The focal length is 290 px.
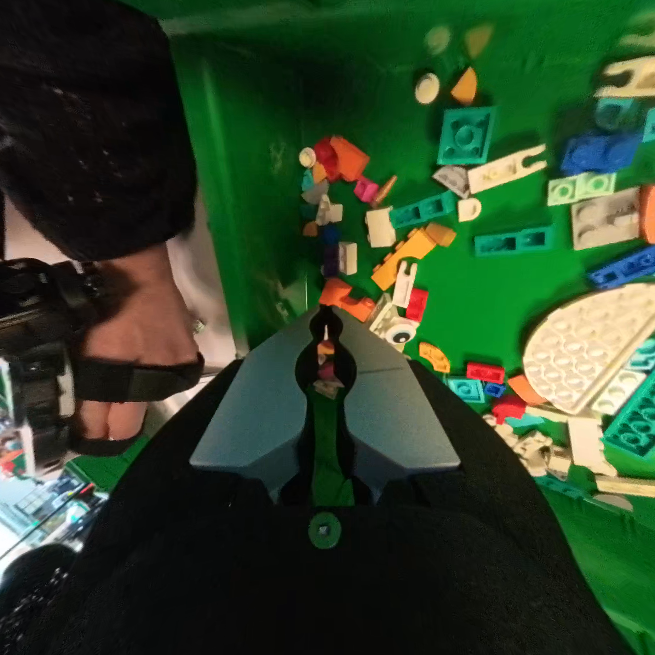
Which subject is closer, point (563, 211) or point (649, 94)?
point (649, 94)

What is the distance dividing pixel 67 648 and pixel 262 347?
0.075 metres

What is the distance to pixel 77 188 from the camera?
5.49 inches

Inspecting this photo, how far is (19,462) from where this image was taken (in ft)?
10.078

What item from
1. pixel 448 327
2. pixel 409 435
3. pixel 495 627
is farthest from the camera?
pixel 448 327

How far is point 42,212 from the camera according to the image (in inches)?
5.63

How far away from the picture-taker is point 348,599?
0.042 metres

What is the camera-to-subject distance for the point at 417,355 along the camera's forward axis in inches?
6.28

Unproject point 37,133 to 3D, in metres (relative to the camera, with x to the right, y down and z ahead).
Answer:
(-0.123, -0.082, 0.123)

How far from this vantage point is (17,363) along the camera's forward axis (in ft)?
0.456

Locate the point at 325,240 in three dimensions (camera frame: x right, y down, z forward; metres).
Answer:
(-0.001, -0.044, 0.148)

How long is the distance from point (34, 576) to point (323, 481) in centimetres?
16.3

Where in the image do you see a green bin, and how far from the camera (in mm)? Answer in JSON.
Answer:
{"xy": [245, 139], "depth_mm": 106}

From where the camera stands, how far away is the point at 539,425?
14.5cm

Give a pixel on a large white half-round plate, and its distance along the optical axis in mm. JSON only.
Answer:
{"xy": [594, 345], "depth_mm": 113}

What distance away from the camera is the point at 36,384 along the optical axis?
0.467ft

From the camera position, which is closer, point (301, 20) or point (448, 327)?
point (301, 20)

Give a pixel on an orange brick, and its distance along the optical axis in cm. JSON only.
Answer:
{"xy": [349, 299], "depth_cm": 16.0}

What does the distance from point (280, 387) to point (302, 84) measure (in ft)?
0.399

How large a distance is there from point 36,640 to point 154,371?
0.159m
